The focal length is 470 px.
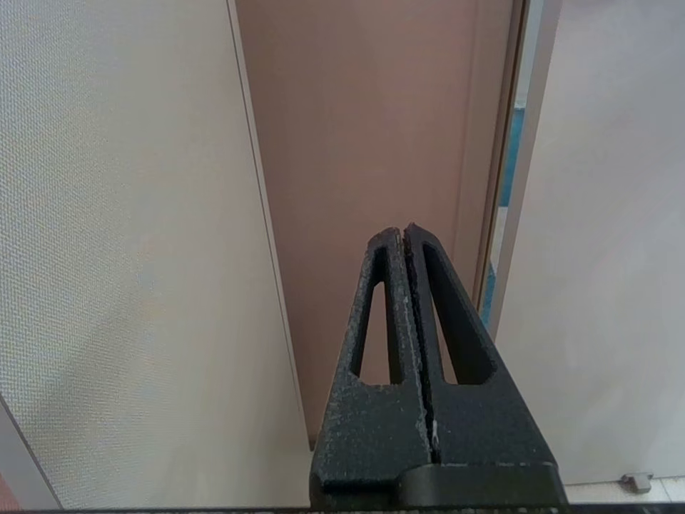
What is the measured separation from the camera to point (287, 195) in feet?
2.14

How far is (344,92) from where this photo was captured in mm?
565

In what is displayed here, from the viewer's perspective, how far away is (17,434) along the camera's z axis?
7.97 inches

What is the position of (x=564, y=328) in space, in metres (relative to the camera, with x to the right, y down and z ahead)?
(0.309, 0.100, 0.625)

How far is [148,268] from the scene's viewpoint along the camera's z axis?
1.013ft

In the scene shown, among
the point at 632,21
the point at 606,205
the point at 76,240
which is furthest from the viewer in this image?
the point at 606,205

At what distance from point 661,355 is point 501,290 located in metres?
0.28

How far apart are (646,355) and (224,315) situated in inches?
23.51

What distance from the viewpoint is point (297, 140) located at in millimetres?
607

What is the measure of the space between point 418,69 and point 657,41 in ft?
0.79

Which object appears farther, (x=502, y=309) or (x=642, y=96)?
(x=502, y=309)

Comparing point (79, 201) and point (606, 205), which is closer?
point (79, 201)

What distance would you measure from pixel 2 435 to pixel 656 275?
2.158ft

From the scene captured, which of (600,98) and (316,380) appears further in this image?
(316,380)

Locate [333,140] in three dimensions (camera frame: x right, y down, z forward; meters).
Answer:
(-0.009, -0.150, 0.601)

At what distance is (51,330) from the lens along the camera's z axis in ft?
0.73

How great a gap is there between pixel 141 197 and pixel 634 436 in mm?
846

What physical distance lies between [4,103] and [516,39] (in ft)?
1.53

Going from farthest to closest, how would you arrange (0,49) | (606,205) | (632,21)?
(606,205) > (632,21) > (0,49)

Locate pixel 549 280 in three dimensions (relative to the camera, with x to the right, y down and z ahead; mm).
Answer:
(268, 30, 581)

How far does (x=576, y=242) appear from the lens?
1.791ft

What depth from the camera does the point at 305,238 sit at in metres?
0.69

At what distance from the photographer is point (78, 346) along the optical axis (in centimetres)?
23.9
